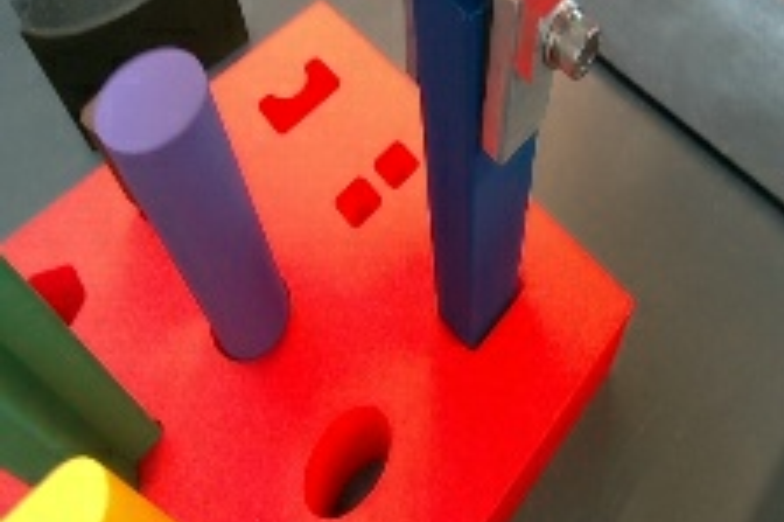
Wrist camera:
Edge to edge, the purple cylinder at [159, 127] spans 3.0 cm.
